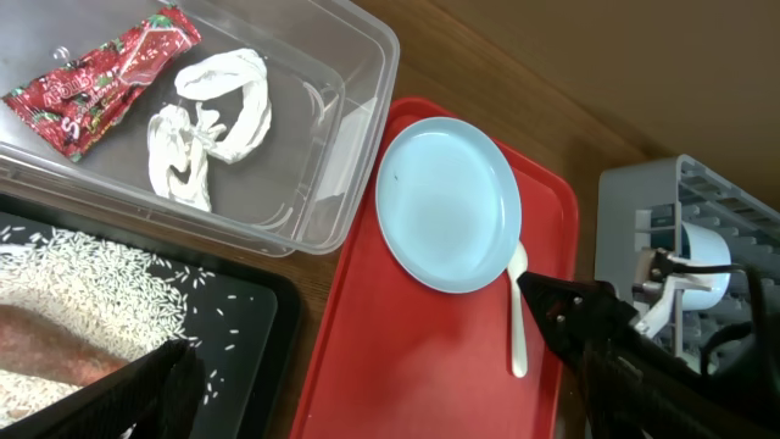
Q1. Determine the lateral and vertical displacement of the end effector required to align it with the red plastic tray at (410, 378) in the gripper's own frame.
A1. 1.9 centimetres to the right and 23.2 centimetres down in the gripper's own frame.

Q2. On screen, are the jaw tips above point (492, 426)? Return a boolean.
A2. True.

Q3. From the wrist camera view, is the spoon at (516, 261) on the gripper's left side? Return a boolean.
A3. false

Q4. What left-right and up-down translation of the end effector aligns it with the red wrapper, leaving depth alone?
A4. 22.1 centimetres to the left and 2.6 centimetres up, roughly.

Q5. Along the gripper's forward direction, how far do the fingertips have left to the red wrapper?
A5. Looks like 21.1 centimetres.

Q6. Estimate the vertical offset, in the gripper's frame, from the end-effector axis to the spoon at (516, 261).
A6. The up/down offset of the spoon at (516, 261) from the tool axis, in the gripper's frame, is 17.2 centimetres down.

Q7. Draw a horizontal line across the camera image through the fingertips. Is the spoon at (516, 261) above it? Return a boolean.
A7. True.

